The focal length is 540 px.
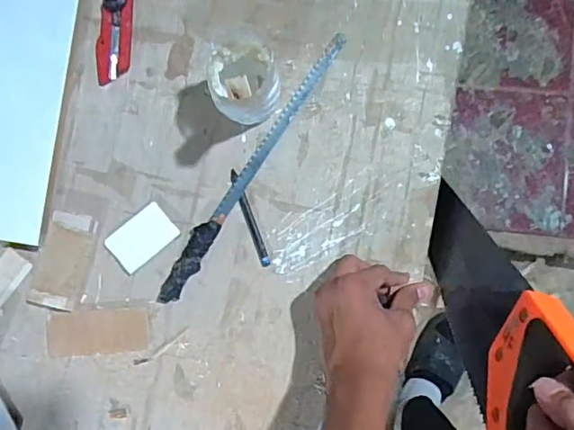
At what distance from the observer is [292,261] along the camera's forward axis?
1.772 ft

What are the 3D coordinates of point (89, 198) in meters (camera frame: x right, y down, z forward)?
(-0.195, -0.016, 0.531)

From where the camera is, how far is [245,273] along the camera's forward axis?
54.0 cm

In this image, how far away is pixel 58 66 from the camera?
1.702ft

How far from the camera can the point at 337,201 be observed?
1.778ft

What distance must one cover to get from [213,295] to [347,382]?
0.17 meters

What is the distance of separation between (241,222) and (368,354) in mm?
184

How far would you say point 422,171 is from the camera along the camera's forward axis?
54.4 cm

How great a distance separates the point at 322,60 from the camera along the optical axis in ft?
1.79

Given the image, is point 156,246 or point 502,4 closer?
point 156,246

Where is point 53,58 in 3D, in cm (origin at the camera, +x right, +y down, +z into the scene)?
(-22.4, -15.0, 51.7)

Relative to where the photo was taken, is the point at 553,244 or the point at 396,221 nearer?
the point at 396,221

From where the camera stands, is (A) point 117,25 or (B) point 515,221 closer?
(A) point 117,25

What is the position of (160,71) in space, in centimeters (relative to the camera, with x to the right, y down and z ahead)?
(-12.8, -14.5, 54.5)

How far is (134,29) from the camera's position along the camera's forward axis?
21.30 inches

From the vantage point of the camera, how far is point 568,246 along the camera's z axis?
1118mm

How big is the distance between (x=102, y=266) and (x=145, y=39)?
0.23m

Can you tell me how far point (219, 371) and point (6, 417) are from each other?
21.1 cm

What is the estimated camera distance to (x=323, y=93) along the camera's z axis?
0.55 meters

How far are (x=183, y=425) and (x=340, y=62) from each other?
15.55 inches

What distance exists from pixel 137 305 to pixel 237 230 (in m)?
0.12
